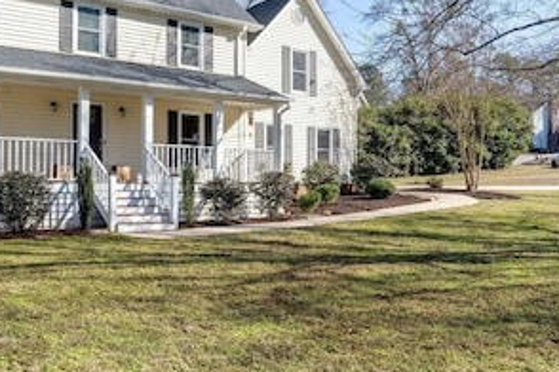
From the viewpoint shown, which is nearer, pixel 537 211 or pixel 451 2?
pixel 451 2

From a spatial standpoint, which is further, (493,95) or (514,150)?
(514,150)

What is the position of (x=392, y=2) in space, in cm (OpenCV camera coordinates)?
(170, -288, 979)

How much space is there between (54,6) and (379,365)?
43.0ft

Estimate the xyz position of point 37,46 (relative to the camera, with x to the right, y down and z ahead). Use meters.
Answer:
(-6.13, -3.56, 14.16)

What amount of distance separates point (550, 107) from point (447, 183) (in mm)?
48838

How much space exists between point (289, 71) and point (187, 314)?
16.3 metres

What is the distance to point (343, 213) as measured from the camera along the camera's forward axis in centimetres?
1650

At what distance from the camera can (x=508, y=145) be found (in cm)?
4062

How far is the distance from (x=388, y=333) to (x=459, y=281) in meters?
2.64

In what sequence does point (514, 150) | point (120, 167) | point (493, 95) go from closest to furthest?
point (120, 167) < point (493, 95) < point (514, 150)

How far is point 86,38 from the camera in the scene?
599 inches

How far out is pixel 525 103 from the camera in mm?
39876

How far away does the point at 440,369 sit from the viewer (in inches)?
195

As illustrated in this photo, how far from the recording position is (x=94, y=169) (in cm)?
1258

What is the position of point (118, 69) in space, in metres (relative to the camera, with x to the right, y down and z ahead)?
(-4.11, -3.00, 14.62)

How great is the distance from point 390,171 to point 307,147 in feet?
41.1

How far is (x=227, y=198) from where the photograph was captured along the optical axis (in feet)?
46.5

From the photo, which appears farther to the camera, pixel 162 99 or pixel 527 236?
pixel 162 99

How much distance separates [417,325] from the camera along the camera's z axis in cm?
613

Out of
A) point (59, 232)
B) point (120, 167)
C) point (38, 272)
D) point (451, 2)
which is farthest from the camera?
point (120, 167)

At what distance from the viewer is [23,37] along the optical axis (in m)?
13.9

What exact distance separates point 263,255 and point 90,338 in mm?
4764
